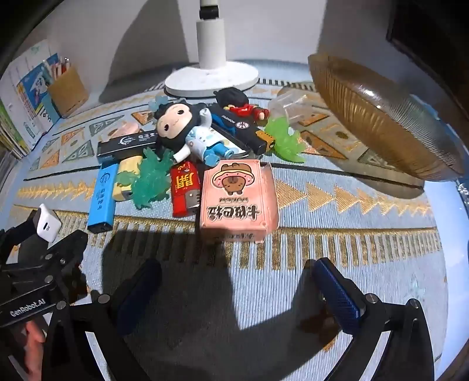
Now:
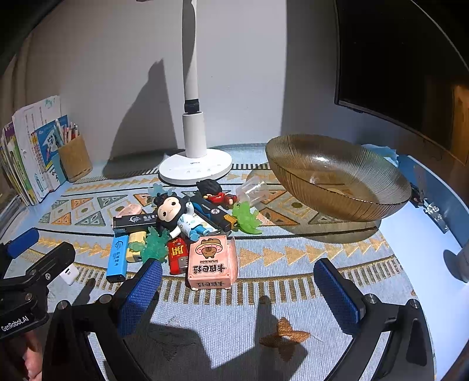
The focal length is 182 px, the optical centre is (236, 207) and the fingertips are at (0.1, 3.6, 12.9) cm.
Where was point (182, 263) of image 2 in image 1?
[191, 201]
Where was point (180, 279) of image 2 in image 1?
[187, 225]
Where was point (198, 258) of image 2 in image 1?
[216, 193]
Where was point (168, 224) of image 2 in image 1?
[172, 142]
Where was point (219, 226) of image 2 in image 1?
[249, 146]
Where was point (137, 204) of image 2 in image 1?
[134, 123]
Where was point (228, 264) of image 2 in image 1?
[263, 206]
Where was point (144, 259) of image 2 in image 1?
[136, 196]
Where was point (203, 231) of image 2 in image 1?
[225, 151]
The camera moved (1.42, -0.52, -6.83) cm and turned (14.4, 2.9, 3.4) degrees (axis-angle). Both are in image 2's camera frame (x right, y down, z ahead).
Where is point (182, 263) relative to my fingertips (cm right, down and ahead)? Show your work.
Match in image 1: (191, 201)
Lens distortion: too large to triangulate
Depth by eye: about 17.8 cm
Right of the camera: about -5.7 cm
Down from the camera: about 5.9 cm
From the fingertips = (right, down, depth) - fingertips = (-5.7, 5.9, 17.8) - (0.1, 3.6, 12.9) = (-5.8, 2.3, 4.9) cm
Between the fingers? no
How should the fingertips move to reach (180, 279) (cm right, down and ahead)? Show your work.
Match in image 1: (187, 225)
Lens distortion: too large to triangulate
Depth by eye: about 17.3 cm
Right of the camera: about -5.9 cm
Down from the camera: about 7.5 cm
From the fingertips = (right, down, depth) - fingertips = (-5.9, 7.5, 17.3) - (0.1, 3.6, 12.9) = (-6.0, 3.9, 4.4) cm
Between the fingers? no
